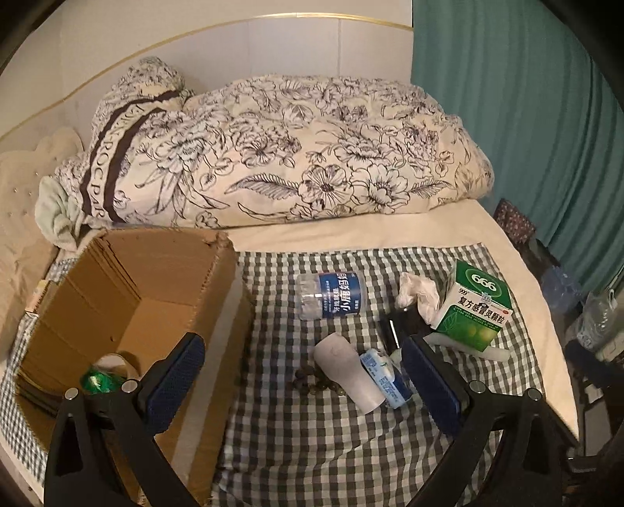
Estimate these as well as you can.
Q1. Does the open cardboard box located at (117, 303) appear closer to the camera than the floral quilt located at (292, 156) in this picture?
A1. yes

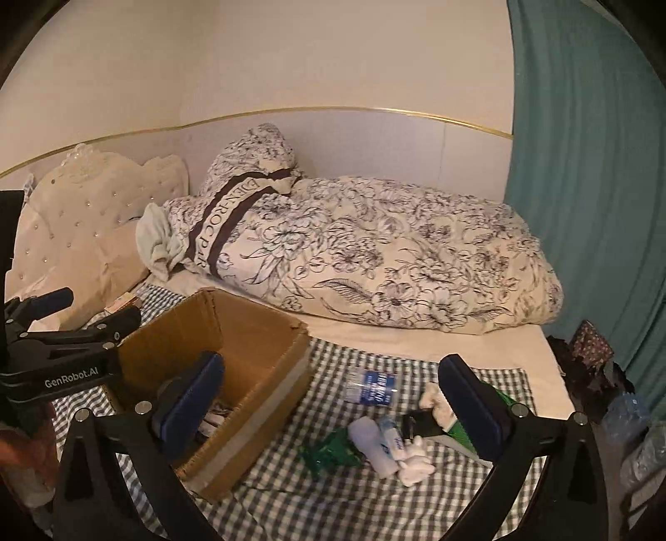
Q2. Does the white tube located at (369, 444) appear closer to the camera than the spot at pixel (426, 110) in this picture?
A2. yes

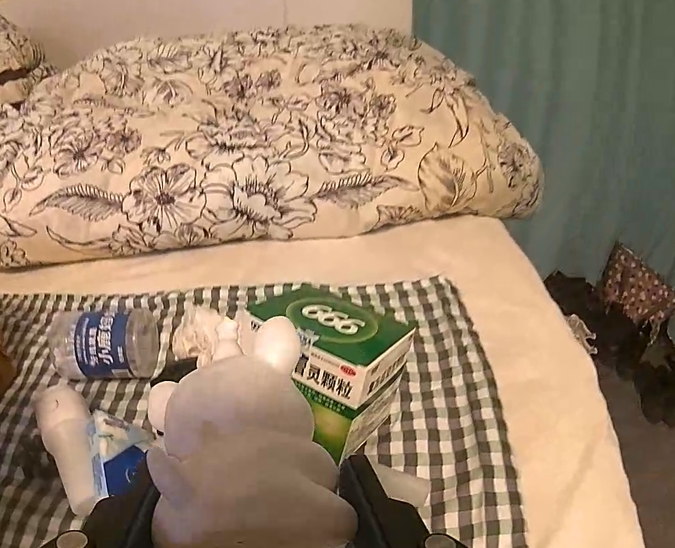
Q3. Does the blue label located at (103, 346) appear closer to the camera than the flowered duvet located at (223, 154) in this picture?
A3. yes

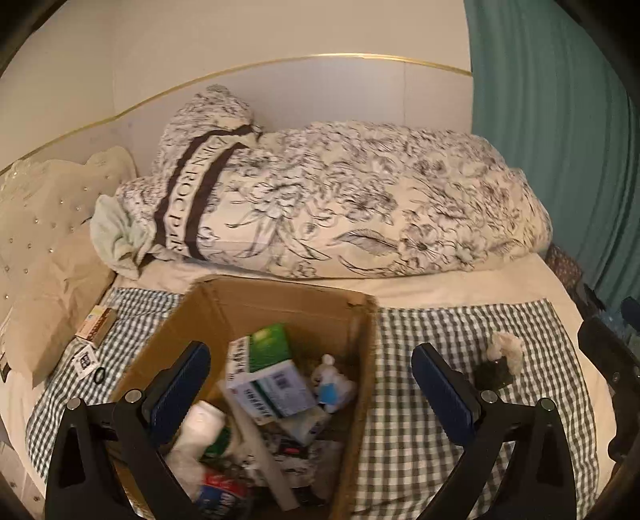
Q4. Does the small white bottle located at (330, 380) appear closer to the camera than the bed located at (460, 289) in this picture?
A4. yes

